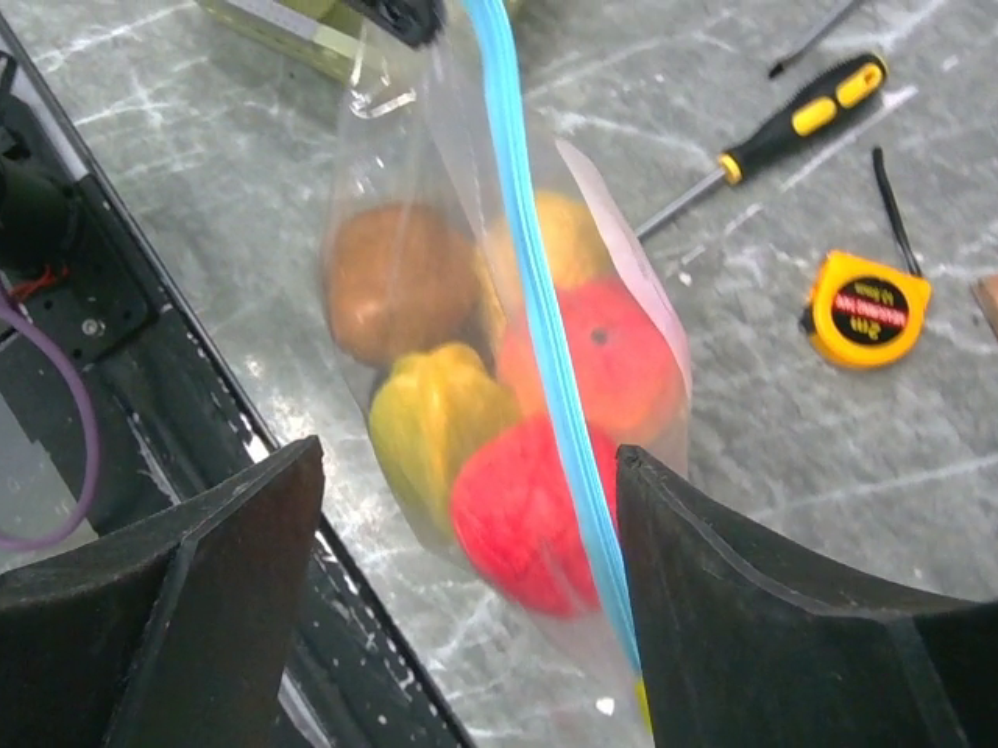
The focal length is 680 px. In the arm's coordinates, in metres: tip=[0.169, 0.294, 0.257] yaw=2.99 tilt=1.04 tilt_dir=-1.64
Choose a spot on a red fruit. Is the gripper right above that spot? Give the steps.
Red fruit: pixel (513, 510)
Spot straight below the gripper: (507, 465)
Gap right in the image ~ 0.002 m
Gap up in the image ~ -0.014 m
Image right, in the arm's axes = (cos(yaw), sin(yaw)) = (cos(2.99), sin(2.99)) = (-0.989, 0.151)
Image up, in the arm's axes = (-sin(yaw), cos(yaw)) = (-0.151, -0.989)
Move = gap right * image right + gap up * image up = 0.002 * (-0.989, 0.151) + (-0.014) * (-0.151, -0.989) = (0.000, 0.014) m
New position = tip + move = (0.169, 0.294) + (0.000, 0.014) = (0.169, 0.308) m
Length of the move = sqrt(0.000**2 + 0.014**2) = 0.014 m
Lined up (within 0.02 m)? 0.014 < 0.02, so yes
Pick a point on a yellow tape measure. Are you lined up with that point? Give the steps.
Yellow tape measure: pixel (861, 320)
Spot straight below the gripper: (507, 465)
Gap right in the image ~ 0.171 m
Gap up in the image ~ 0.080 m
Image right, in the arm's axes = (cos(yaw), sin(yaw)) = (cos(2.99), sin(2.99)) = (-0.989, 0.151)
Image up, in the arm's axes = (-sin(yaw), cos(yaw)) = (-0.151, -0.989)
Move = gap right * image right + gap up * image up = 0.171 * (-0.989, 0.151) + 0.080 * (-0.151, -0.989) = (-0.181, -0.053) m
New position = tip + move = (0.169, 0.294) + (-0.181, -0.053) = (-0.012, 0.241) m
Length of the move = sqrt((-0.181)**2 + (-0.053)**2) = 0.189 m
Lined up (within 0.02 m)? 0.189 >= 0.02, so no
